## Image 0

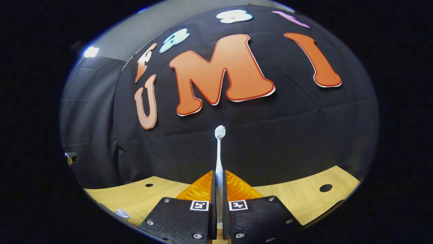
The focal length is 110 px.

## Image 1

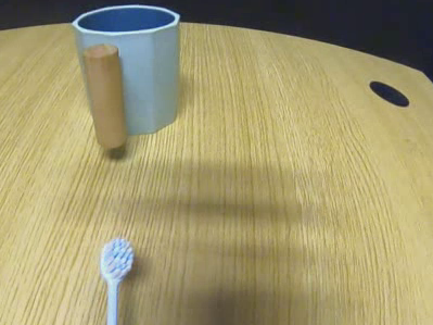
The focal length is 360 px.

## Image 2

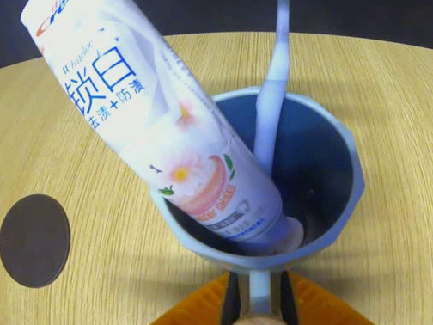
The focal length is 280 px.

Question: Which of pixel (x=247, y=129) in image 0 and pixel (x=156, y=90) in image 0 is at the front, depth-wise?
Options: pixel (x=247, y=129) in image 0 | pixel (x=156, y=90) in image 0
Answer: pixel (x=247, y=129) in image 0

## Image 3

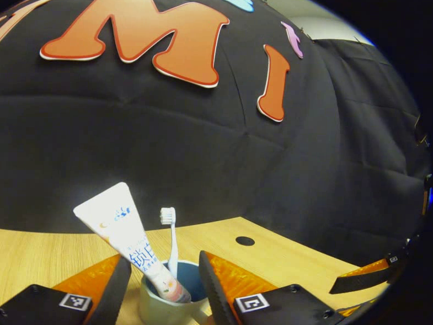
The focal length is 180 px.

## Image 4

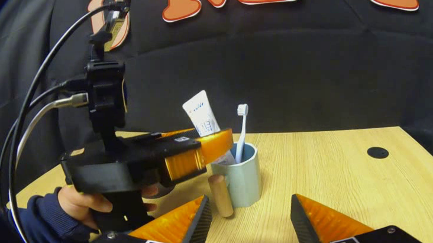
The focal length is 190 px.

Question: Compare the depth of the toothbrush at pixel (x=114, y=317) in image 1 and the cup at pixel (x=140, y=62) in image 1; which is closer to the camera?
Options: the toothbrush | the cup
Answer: the toothbrush

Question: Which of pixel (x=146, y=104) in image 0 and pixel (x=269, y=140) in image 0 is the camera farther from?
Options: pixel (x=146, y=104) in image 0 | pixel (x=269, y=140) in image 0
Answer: pixel (x=146, y=104) in image 0

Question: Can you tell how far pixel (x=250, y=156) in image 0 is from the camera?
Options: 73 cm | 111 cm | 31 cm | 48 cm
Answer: 31 cm

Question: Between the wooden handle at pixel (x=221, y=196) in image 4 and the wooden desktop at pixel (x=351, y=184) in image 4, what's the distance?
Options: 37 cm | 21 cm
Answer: 21 cm

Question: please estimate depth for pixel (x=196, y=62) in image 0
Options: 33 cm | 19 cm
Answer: 33 cm

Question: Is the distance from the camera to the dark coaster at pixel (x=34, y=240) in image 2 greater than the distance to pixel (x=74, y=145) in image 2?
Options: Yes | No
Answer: No

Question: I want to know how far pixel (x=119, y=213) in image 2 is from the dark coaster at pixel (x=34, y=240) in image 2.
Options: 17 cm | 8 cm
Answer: 8 cm

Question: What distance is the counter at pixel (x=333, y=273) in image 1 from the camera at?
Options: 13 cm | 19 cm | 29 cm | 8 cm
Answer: 19 cm

